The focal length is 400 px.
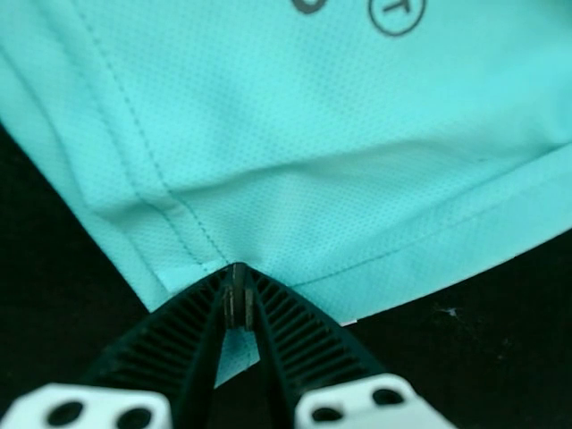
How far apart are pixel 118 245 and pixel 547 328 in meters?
0.158

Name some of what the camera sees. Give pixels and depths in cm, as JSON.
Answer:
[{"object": "turquoise shirt", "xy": [313, 133], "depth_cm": 11.2}, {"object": "black table", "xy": [500, 357], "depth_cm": 15.8}]

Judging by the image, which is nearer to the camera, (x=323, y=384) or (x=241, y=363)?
(x=323, y=384)

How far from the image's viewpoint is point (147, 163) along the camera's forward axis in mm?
110

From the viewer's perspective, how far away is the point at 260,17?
0.106 meters

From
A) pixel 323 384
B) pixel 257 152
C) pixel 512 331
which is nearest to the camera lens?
pixel 323 384

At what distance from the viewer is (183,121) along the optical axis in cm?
11.1

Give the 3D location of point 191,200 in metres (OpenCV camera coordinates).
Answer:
(-0.027, -0.003, 0.117)

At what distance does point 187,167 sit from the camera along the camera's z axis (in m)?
0.111

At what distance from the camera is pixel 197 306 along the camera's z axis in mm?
106

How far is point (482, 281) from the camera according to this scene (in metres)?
0.150

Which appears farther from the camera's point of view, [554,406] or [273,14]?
[554,406]

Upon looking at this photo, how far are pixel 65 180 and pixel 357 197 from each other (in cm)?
8.7

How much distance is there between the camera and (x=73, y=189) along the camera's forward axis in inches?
4.77

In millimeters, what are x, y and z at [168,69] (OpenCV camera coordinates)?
(-31, -38, 108)

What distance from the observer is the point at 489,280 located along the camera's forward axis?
14.9 centimetres

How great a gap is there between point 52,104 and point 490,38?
0.123 metres

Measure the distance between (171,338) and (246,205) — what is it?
4.3 cm
